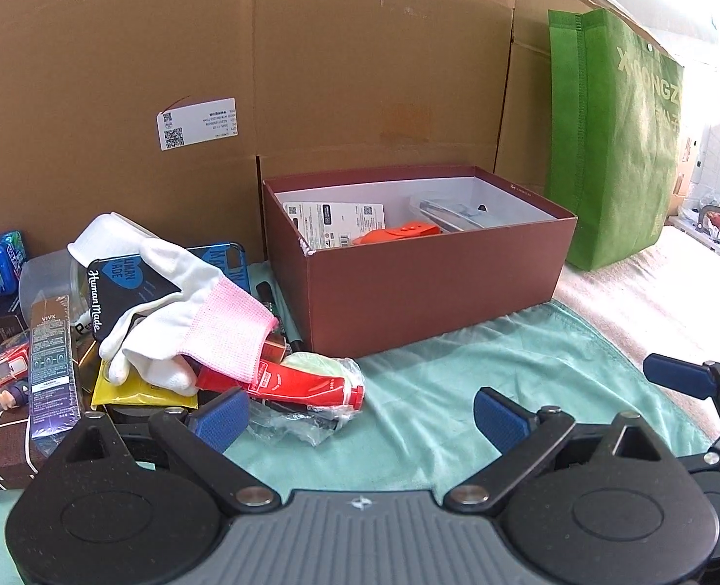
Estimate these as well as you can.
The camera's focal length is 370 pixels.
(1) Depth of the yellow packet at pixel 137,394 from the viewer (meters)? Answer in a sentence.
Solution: The range from the camera to the yellow packet at pixel 137,394 is 0.196 m.
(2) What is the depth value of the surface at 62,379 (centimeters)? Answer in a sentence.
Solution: The distance between the lens and the surface at 62,379 is 16.9 cm.
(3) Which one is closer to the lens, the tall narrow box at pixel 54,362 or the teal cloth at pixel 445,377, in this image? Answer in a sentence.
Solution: Checking the tall narrow box at pixel 54,362 against the teal cloth at pixel 445,377, the one with less depth is the tall narrow box.
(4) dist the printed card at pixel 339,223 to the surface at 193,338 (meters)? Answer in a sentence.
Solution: Measured point to point, the printed card at pixel 339,223 and the surface at 193,338 are 0.230 m apart.
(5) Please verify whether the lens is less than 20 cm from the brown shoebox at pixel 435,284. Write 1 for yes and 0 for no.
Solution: 0
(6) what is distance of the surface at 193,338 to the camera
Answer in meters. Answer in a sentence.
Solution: The surface at 193,338 lies at roughly 0.210 m from the camera.
